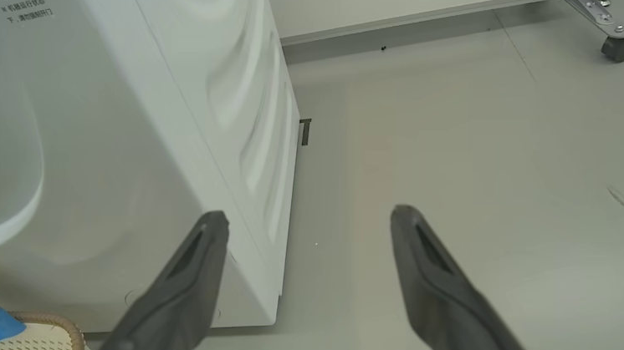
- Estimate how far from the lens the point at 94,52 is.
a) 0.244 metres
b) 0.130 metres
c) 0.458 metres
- a
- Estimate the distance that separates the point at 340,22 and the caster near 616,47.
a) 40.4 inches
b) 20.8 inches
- b
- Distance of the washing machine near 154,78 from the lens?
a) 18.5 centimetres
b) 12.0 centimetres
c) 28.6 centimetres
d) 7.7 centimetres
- c
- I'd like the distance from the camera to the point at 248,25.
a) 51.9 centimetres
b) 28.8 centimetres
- a
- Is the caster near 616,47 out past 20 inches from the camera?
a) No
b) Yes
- b
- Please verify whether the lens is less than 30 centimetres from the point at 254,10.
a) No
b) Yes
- a
